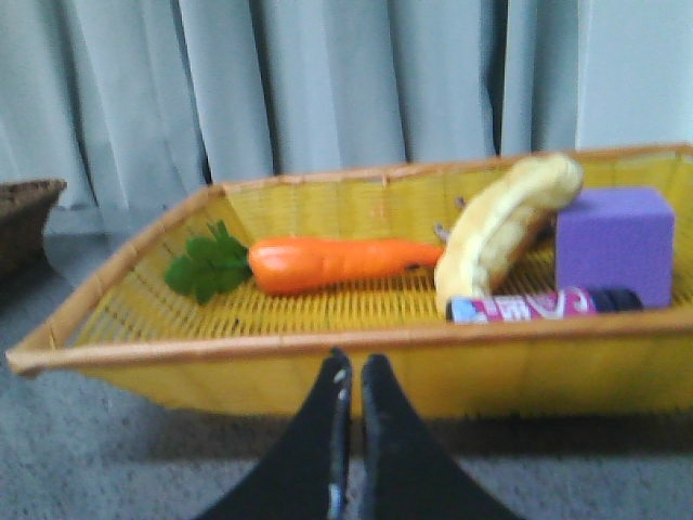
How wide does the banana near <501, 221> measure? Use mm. 50 millimeters
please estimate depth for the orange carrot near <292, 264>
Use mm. 357 millimeters
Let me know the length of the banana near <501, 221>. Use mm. 110 millimeters
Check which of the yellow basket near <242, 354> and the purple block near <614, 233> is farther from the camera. the purple block
